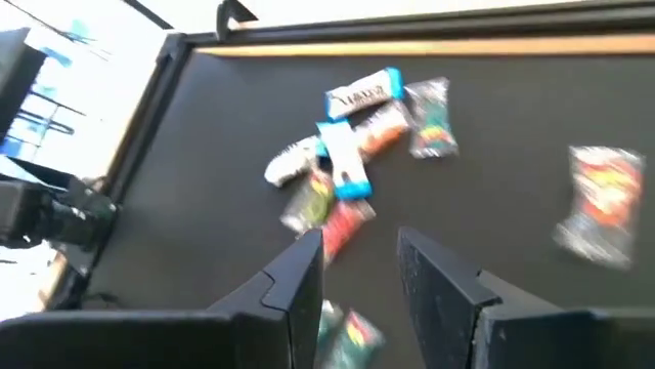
**From the wrist camera view, how far is the red sweet from the fingertips?**
About 20.7 centimetres.

